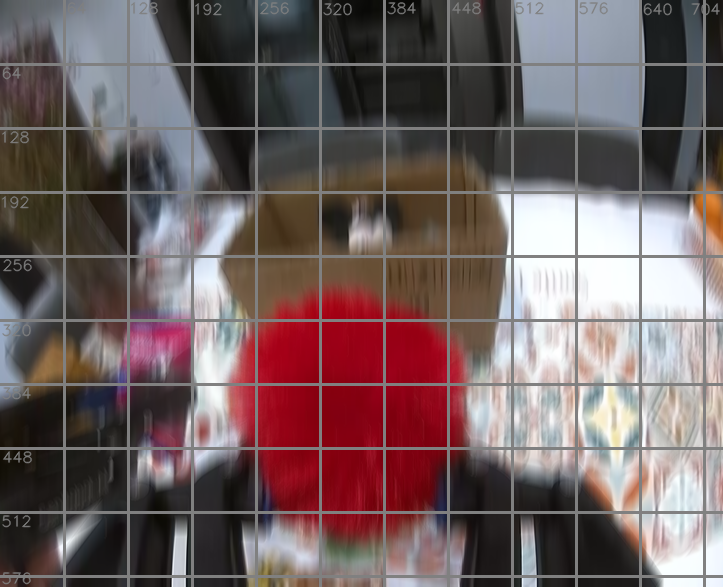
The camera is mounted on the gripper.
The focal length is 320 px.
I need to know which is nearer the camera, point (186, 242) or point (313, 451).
Point (313, 451)
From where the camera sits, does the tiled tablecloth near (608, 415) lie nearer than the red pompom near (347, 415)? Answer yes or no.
No
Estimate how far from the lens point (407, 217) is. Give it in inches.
14.3 inches
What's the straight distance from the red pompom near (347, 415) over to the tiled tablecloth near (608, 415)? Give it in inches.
12.0 inches
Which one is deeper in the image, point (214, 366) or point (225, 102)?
Point (225, 102)
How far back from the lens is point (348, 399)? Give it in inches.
3.1 inches
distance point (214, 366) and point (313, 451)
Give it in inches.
14.0 inches
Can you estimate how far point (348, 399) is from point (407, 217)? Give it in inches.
12.3 inches
